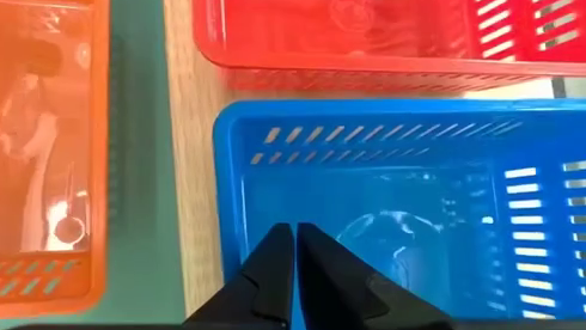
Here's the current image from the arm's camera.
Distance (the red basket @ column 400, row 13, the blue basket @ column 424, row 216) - 11 cm
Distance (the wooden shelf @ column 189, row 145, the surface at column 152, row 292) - 8 cm
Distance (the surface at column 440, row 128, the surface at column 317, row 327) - 9 cm
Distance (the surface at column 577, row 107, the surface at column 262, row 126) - 11 cm
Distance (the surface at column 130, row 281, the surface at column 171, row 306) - 2 cm
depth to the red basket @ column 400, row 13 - 22 cm
